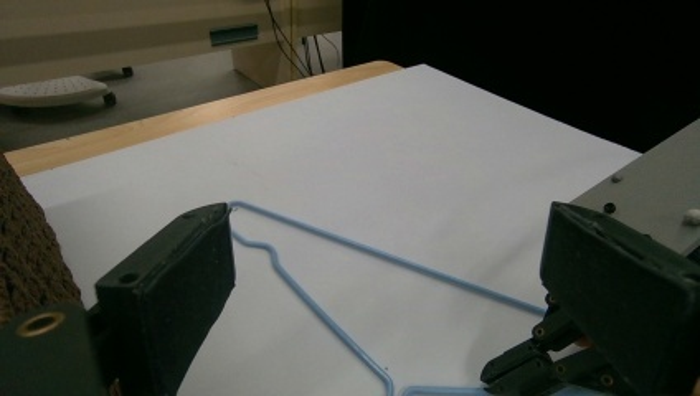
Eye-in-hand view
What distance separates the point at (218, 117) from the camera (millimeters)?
The distance from the camera to the point at (218, 117) is 499mm.
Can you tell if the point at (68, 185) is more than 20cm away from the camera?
yes
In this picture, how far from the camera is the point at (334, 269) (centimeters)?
The point at (334, 269) is at a depth of 29.4cm.
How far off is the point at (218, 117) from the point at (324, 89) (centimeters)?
In the real scene, the point at (324, 89) and the point at (218, 117) are separated by 18.5cm, point to point.
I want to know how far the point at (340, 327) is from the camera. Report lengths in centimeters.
In camera coordinates, the point at (340, 327) has a depth of 25.4cm.
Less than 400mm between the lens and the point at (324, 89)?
no
